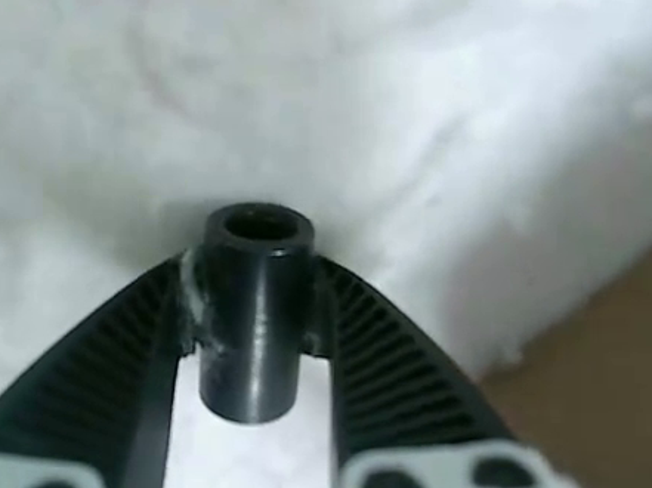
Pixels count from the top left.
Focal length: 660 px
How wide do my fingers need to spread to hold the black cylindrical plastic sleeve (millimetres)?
19mm.

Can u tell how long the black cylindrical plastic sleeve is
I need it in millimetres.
41mm.

